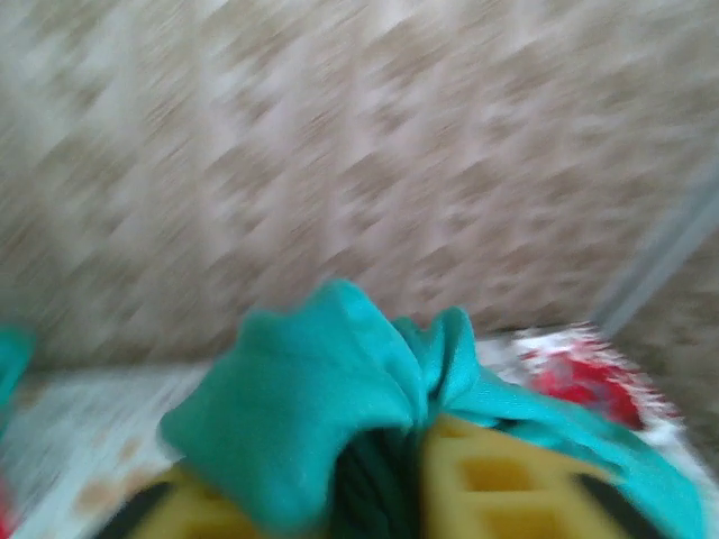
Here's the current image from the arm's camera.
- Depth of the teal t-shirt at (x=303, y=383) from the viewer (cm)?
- About 7.6 centimetres.
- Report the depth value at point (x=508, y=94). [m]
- About 0.478 metres.
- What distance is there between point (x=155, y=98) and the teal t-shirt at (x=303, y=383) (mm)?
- About 386 millimetres.
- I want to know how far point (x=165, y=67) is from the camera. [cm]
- About 36.4 centimetres.
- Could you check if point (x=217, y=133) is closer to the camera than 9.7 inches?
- No.
